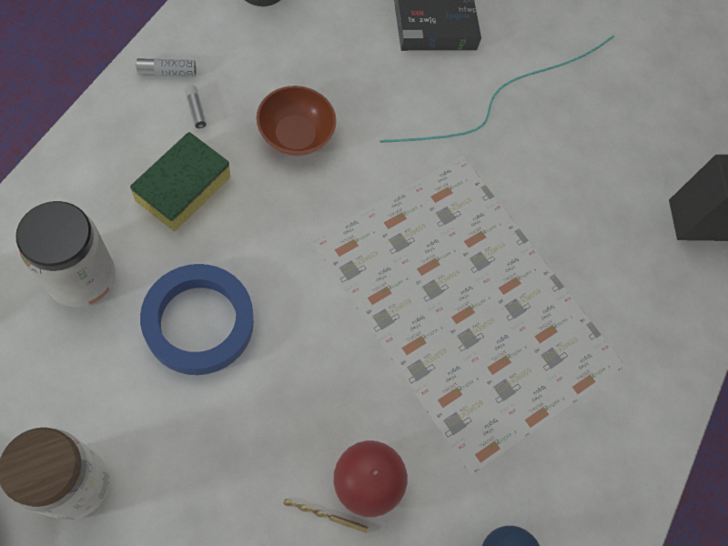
distance from camera to the sponge at x=181, y=181 (centimeters):
79.2
the jar at x=53, y=474 depth (centimeters):
58.8
farther from lens, the spot at pixel x=509, y=408 or the spot at pixel x=631, y=26:
spot at pixel x=631, y=26
foreground pick, the battery at x=196, y=106 vs the spot at pixel x=362, y=470:
spot at pixel x=362, y=470
sensor-to-spot at pixel x=254, y=88 distance (centimeters):
88.5
measured depth of the spot at pixel x=449, y=348 (centimeters):
79.0
the spot at pixel x=489, y=381 depth from viewpoint (centimeters):
78.1
the spot at pixel x=189, y=97 distance from lens (centimeters):
85.5
